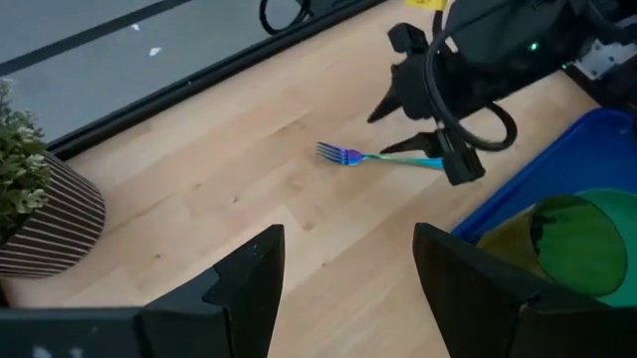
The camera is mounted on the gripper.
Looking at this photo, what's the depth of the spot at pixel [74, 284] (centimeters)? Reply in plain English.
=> 36.1 cm.
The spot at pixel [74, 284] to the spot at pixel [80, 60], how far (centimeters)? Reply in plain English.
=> roughly 145.3 cm
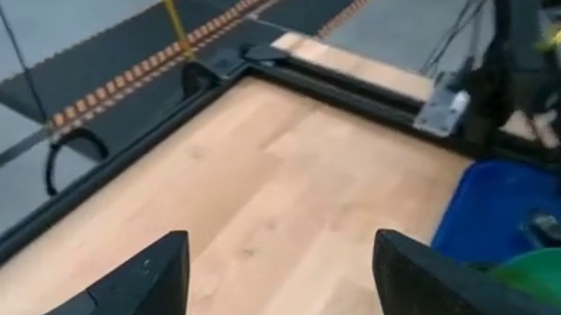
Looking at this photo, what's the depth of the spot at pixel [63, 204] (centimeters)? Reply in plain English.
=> 49.9 cm.
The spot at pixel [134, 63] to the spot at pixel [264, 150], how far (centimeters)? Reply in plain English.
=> roughly 192.9 cm
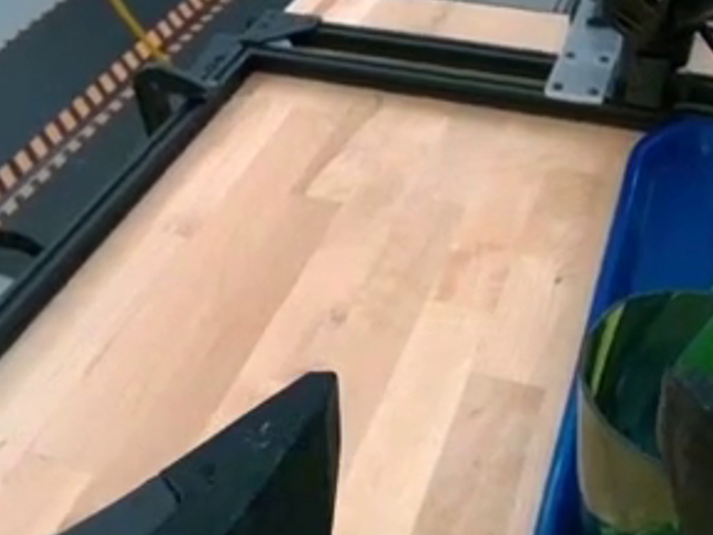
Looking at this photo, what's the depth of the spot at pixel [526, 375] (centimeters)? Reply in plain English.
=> 49.3 cm.
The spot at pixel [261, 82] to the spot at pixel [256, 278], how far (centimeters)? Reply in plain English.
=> roughly 24.9 cm
